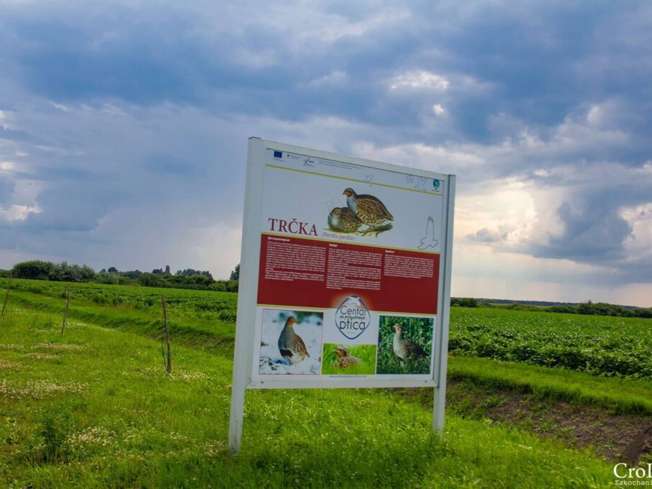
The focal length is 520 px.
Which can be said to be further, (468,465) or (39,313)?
(39,313)

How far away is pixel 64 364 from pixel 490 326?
62.3 ft

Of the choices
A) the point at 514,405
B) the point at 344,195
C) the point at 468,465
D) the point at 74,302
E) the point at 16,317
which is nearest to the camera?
the point at 468,465

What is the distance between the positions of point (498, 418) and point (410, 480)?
6.32m

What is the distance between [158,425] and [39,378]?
5.54m

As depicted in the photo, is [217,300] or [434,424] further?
[217,300]

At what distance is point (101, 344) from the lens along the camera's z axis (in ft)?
62.3

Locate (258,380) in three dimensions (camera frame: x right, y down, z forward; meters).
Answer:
(-0.90, 1.83, 7.05)

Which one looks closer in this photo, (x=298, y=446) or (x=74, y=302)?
(x=298, y=446)

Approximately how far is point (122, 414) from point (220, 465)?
11.9 ft

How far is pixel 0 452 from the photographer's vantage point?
24.9 feet

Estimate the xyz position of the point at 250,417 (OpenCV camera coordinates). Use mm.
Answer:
(-1360, 3100, 9413)

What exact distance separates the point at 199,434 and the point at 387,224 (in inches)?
173

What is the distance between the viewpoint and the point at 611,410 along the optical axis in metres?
10.5

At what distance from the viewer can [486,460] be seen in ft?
22.1

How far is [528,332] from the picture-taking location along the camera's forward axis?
2298 cm

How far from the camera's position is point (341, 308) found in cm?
759

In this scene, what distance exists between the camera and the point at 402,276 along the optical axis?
8.14m

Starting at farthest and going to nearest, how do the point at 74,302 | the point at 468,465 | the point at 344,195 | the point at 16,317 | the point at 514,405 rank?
1. the point at 74,302
2. the point at 16,317
3. the point at 514,405
4. the point at 344,195
5. the point at 468,465

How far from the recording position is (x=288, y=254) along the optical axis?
7297 millimetres

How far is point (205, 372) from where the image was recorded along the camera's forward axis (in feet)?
47.0

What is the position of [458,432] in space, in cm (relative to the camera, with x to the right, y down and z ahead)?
(228, 322, 891)

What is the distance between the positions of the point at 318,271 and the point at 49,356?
39.1ft
